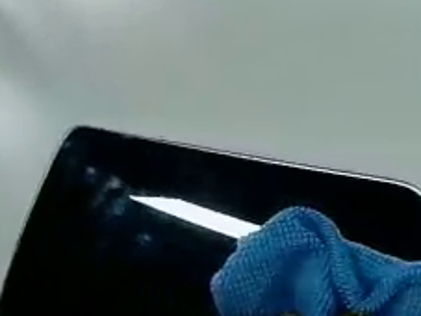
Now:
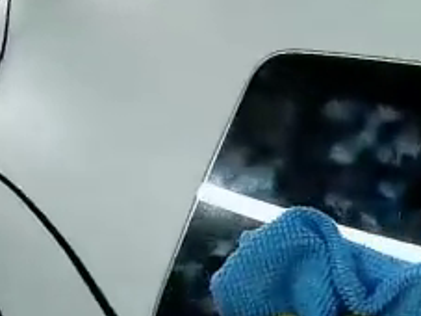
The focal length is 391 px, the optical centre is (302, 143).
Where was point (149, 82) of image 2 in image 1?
[20, 145]
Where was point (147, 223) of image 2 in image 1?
[4, 253]
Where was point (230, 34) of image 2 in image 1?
[66, 107]
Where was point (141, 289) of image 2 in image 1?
out of view
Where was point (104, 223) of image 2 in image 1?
out of view
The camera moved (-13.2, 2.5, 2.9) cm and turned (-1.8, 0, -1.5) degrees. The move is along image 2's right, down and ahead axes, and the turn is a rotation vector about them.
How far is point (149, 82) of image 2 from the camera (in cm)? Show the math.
Match in image 1: (20, 145)
Lens distortion: too large to triangulate
Depth by eye ≈ 22.3 cm
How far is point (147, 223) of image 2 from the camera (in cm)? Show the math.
Match in image 1: (4, 253)
Lens distortion: too large to triangulate
Depth by eye ≈ 17.5 cm
